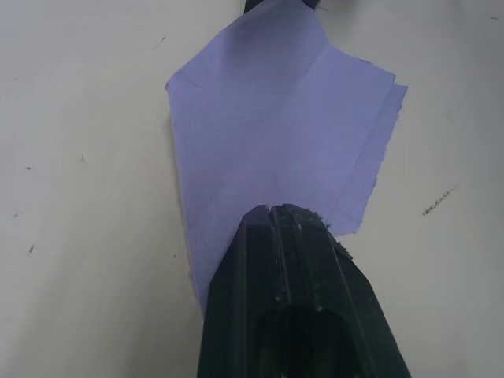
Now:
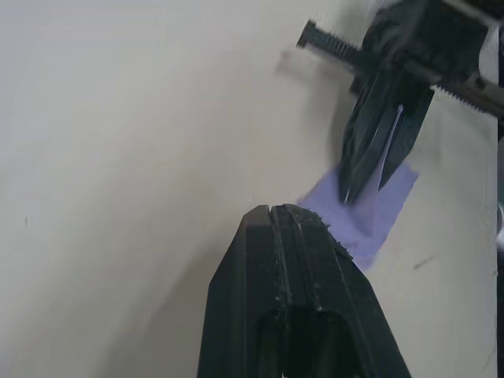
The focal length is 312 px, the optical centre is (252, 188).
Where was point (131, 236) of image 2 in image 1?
[35, 262]
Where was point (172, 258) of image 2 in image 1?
[95, 280]
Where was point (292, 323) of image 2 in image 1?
on the gripper
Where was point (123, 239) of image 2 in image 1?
[24, 269]
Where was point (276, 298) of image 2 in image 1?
on the gripper
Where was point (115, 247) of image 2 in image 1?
[14, 283]
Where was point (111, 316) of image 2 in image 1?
out of view
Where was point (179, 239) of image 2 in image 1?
[101, 252]
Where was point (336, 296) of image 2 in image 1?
on the gripper
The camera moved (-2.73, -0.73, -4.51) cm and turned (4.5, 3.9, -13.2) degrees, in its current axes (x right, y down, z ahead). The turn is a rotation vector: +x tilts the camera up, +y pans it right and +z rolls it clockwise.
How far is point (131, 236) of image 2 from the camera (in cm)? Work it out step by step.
In image 1: (35, 262)
Lens distortion: small
Without the rotation = (35, 262) rotated by (-4.5, -3.9, 13.2) degrees = (-17, 235)
Shift in x = -17 - 131 = -148 px
Pixels from centre = -17 - 252 = -269 px
Depth = (focal length · move right - pixels from centre · move ahead) / shift = (312 · (-2.73) - (-269) · (-4.51)) / (-148) = (-851.76 - 1213.19) / (-148) = -2064.95 / (-148) = 14.0 cm
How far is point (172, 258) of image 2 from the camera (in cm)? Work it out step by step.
In image 1: (95, 280)
Lens distortion: small
Without the rotation = (95, 280) rotated by (-4.5, -3.9, 13.2) degrees = (42, 268)
Shift in x = 42 - 172 = -130 px
Pixels from centre = 42 - 252 = -210 px
Depth = (focal length · move right - pixels from centre · move ahead) / shift = (312 · (-2.73) - (-210) · (-4.51)) / (-130) = (-851.76 - 947.1) / (-130) = -1798.86 / (-130) = 13.8 cm
